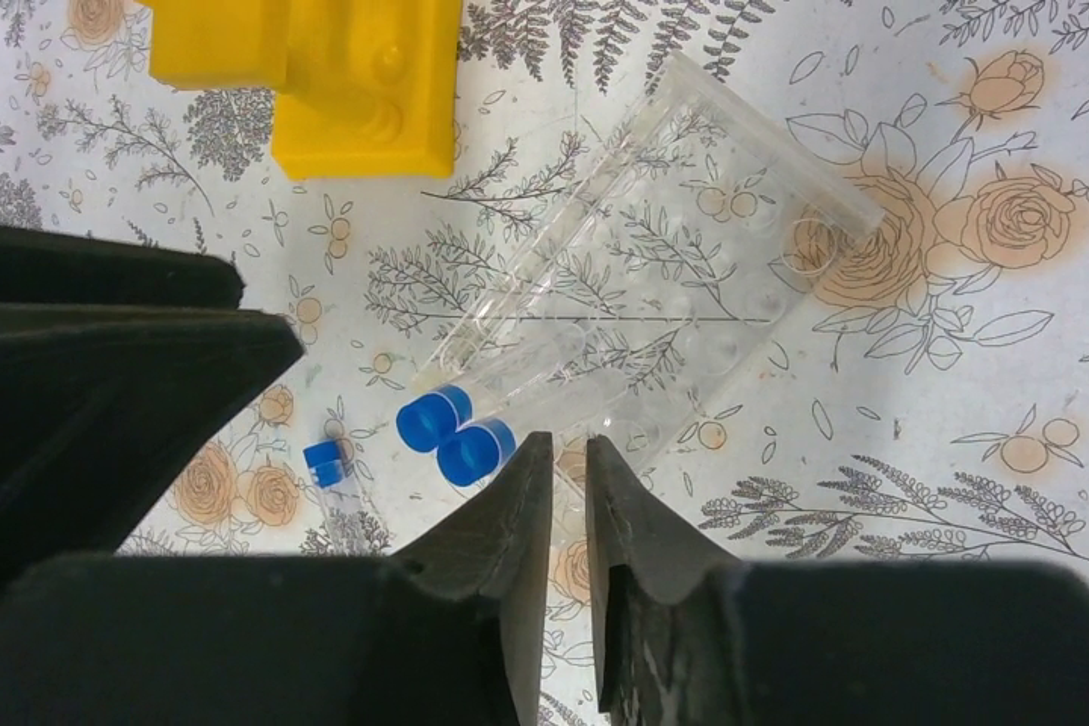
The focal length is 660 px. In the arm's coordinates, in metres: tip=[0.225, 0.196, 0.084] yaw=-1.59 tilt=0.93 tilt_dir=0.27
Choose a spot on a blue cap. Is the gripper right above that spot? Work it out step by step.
Blue cap: pixel (478, 449)
Where the gripper would land: (655, 423)
Gap right in the picture ≈ -0.019 m
Gap up in the picture ≈ 0.000 m
Picture right, in the arm's axes = (cos(yaw), sin(yaw)) = (cos(-1.59), sin(-1.59)) = (-0.019, -1.000)
Picture up, in the arm's axes = (-sin(yaw), cos(yaw)) = (1.000, -0.019)
Move = gap right * picture right + gap up * picture up = -0.019 * (-0.019, -1.000) + 0.000 * (1.000, -0.019) = (0.000, 0.019) m
Goal = tip + move = (0.225, 0.196) + (0.000, 0.019) = (0.225, 0.215) m
Length of the move = sqrt(0.000^2 + 0.019^2) = 0.019 m
Lined up (within 0.02 m)? 0.019 < 0.02, so yes
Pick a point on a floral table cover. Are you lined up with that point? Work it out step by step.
Floral table cover: pixel (959, 419)
Where the gripper would land: (655, 423)
Gap right in the picture ≈ 0.093 m
Gap up in the picture ≈ 0.003 m
Picture right, in the arm's axes = (cos(yaw), sin(yaw)) = (cos(-1.59), sin(-1.59)) = (-0.019, -1.000)
Picture up, in the arm's axes = (-sin(yaw), cos(yaw)) = (1.000, -0.019)
Move = gap right * picture right + gap up * picture up = 0.093 * (-0.019, -1.000) + 0.003 * (1.000, -0.019) = (0.001, -0.093) m
Goal = tip + move = (0.225, 0.196) + (0.001, -0.093) = (0.226, 0.103) m
Length of the move = sqrt(0.001^2 + (-0.093)^2) = 0.093 m
Lined up (within 0.02 m)? 0.093 >= 0.02, so no
